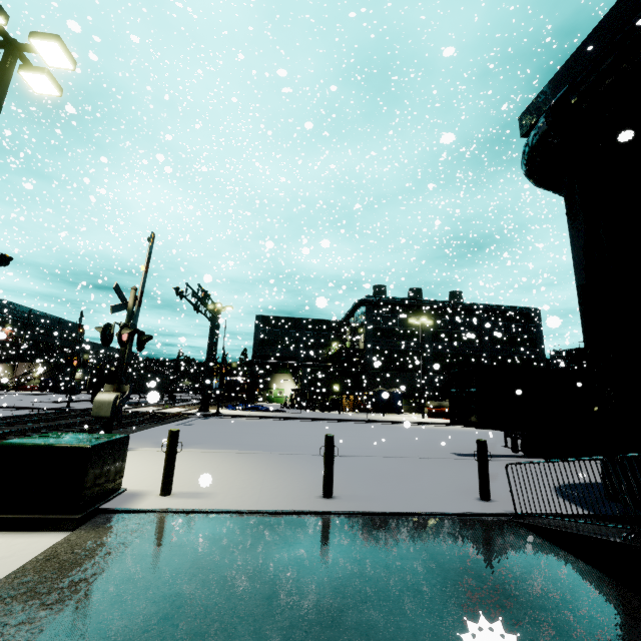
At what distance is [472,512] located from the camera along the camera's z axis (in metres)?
6.02

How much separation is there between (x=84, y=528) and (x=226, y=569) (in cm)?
253

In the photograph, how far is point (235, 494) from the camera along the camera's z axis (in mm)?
6191

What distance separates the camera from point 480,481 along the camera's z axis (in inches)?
260

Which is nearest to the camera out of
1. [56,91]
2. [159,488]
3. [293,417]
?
[159,488]

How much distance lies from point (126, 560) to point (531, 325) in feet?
169

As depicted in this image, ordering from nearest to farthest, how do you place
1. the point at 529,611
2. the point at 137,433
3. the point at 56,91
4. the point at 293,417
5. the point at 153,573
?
the point at 529,611, the point at 153,573, the point at 56,91, the point at 137,433, the point at 293,417

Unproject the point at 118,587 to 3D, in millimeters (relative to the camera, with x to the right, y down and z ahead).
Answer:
(-2091, 2765, 3320)

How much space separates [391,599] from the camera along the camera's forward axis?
3326 millimetres

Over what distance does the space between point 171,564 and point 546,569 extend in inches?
183

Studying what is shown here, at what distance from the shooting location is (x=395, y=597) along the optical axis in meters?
3.36

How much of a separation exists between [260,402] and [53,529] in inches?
2001

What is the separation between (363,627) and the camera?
2.91 meters

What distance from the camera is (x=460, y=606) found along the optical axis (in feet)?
10.7

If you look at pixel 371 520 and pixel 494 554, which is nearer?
pixel 494 554

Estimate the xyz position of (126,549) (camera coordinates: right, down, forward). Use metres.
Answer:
(-2.47, 2.92, 4.09)

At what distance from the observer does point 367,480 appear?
7.68 metres

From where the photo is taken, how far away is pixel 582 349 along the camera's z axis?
58.3 m

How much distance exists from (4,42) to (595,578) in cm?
1504

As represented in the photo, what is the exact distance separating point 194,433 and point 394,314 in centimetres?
3184

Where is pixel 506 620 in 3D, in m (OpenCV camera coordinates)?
(1.79, 2.89, 3.09)

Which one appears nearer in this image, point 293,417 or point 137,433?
point 137,433

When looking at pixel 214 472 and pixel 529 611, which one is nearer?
pixel 529 611
